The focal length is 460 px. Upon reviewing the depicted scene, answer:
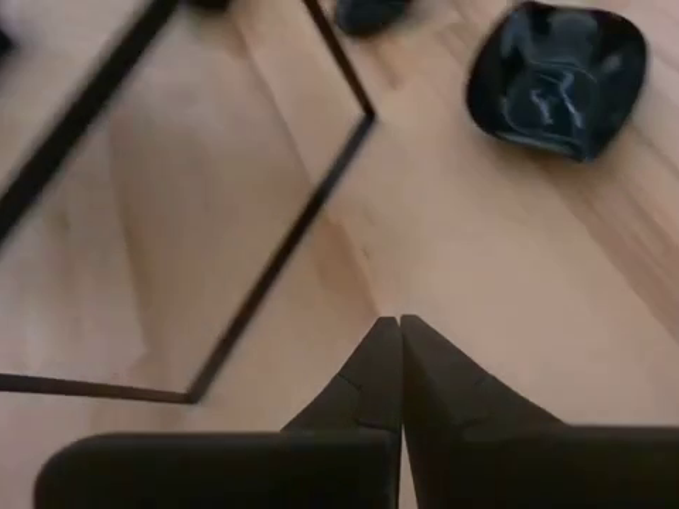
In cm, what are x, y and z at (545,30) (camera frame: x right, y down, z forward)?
(10.9, -11.9, 23.9)

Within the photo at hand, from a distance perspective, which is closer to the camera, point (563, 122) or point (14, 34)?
point (14, 34)

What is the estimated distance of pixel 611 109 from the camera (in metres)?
0.210

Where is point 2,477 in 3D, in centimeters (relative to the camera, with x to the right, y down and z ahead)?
(-20.7, 13.7, 28.6)

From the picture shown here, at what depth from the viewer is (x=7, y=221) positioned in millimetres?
142

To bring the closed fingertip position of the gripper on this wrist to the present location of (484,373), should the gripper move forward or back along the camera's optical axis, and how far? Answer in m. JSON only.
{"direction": "back", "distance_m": 0.035}

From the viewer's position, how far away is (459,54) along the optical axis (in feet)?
0.929

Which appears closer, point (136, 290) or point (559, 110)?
point (559, 110)

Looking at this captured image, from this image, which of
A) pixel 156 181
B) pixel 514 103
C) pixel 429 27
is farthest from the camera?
pixel 156 181

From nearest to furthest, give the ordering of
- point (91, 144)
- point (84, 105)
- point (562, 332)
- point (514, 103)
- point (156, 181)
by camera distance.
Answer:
point (84, 105)
point (562, 332)
point (514, 103)
point (156, 181)
point (91, 144)

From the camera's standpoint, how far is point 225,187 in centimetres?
30.9

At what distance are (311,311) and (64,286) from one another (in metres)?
0.195

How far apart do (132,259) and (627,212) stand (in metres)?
0.296

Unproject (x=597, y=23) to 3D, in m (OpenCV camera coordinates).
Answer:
(0.132, -0.118, 0.228)

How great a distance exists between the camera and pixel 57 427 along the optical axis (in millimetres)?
284

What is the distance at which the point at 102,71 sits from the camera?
0.147m

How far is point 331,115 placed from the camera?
0.300m

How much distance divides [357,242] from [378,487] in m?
0.224

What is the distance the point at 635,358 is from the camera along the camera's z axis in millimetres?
189

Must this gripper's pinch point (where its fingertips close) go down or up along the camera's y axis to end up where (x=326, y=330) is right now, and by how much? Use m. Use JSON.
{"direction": "down", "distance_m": 0.021}

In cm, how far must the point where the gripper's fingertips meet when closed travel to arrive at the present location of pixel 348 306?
13.7

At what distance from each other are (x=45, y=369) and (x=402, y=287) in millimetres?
242

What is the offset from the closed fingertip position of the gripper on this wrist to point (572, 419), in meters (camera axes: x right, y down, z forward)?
(0.084, 0.051, 0.081)

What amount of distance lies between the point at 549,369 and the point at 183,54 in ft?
1.184

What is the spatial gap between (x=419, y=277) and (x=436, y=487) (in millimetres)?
169

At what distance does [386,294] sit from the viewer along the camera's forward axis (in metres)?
0.240

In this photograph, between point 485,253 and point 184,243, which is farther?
point 184,243
